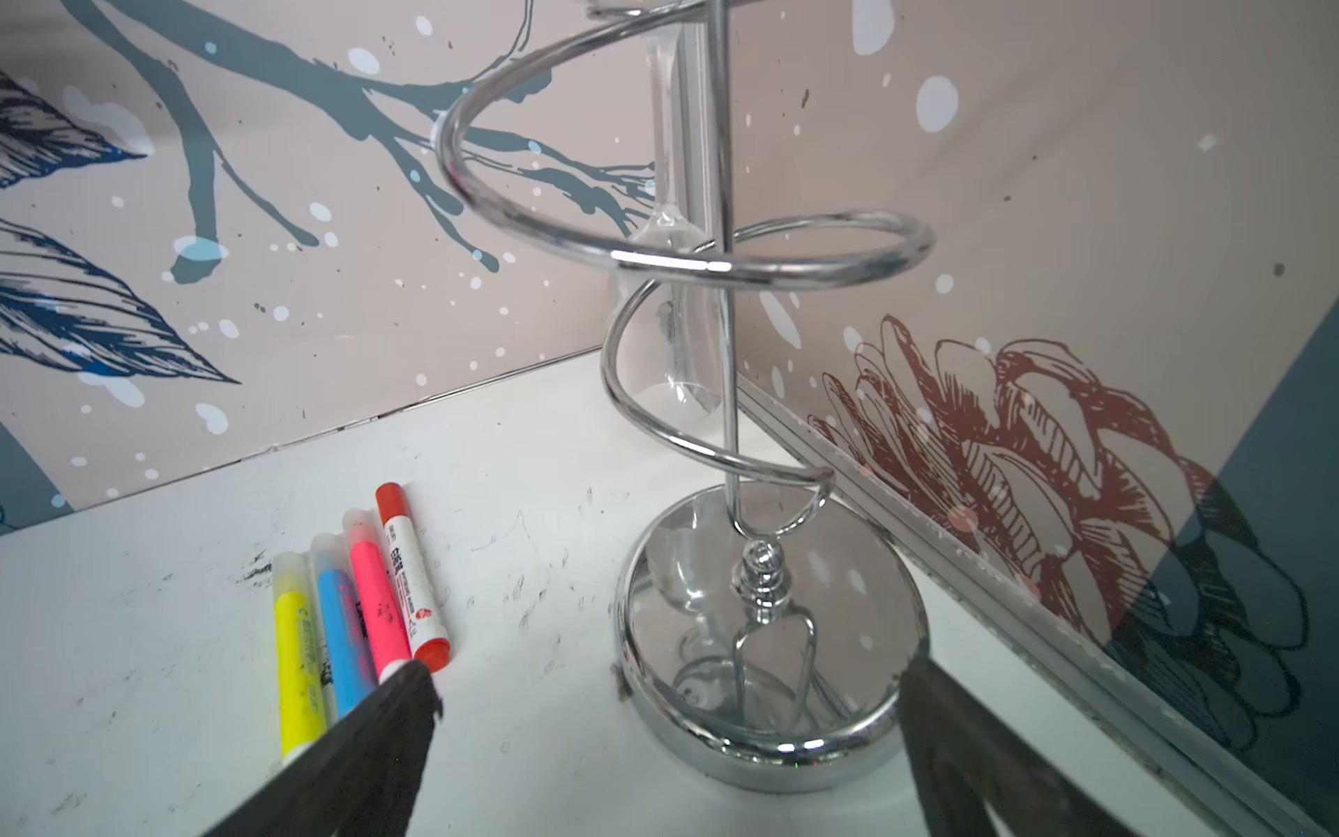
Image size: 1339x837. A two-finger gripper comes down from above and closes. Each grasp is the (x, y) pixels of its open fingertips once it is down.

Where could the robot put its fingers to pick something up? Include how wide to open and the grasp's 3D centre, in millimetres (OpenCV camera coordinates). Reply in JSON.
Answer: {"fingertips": [[264, 648], [440, 551]], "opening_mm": 90, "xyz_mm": [-173, 97, 263]}

